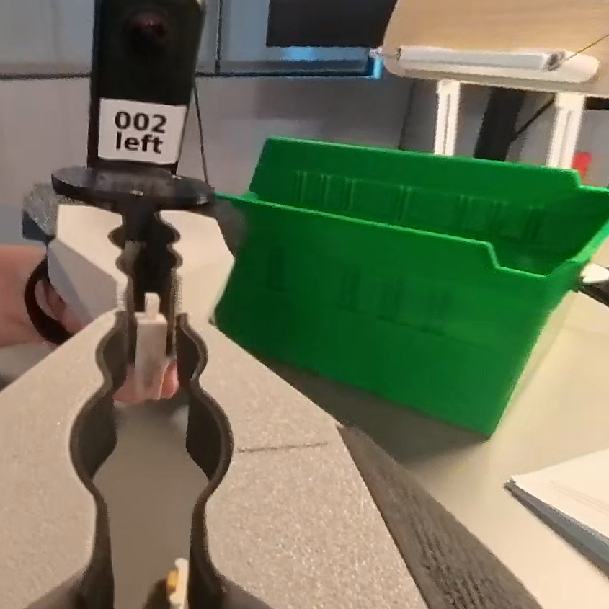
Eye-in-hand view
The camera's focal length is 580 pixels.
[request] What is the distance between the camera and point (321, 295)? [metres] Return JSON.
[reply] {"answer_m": 0.345}
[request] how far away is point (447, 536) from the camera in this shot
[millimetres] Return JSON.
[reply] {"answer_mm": 81}
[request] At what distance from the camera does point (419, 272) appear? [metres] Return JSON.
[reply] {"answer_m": 0.312}
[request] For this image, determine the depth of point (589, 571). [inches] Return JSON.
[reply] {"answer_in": 10.0}
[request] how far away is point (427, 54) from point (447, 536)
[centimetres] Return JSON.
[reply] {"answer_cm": 58.1}
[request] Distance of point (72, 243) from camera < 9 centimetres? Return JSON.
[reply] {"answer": false}
